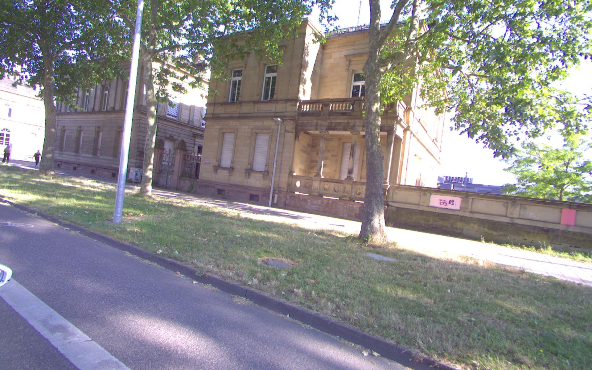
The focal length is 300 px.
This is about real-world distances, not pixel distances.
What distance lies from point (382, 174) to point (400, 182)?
7404mm

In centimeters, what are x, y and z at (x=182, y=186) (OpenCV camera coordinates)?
(-775, -48, 2051)

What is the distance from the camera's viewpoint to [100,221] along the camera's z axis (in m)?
7.55

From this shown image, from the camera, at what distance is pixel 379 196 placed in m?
7.92

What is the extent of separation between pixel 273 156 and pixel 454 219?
9.20m

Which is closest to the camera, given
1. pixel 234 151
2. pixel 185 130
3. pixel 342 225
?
pixel 342 225

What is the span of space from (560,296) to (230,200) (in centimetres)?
1525

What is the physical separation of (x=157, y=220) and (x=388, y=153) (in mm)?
9625

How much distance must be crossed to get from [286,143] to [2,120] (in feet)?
186

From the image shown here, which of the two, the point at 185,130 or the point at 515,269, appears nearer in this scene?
the point at 515,269

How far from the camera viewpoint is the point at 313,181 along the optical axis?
600 inches

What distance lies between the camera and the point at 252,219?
33.6 ft

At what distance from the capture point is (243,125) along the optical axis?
17.7 m

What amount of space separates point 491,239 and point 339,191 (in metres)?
7.45

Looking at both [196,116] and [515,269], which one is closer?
[515,269]

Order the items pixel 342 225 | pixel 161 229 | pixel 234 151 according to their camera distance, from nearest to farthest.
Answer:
pixel 161 229 < pixel 342 225 < pixel 234 151

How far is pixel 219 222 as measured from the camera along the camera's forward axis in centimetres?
902

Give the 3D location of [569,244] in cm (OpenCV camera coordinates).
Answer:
(912, 167, 1019)

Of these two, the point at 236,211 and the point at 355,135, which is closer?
the point at 236,211

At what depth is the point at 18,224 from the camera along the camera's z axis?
6.75 m

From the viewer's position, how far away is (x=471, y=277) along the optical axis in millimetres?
5755

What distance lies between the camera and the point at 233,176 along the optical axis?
17964mm

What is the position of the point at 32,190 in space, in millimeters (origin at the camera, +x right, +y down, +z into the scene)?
(-10448, -124, 12017)
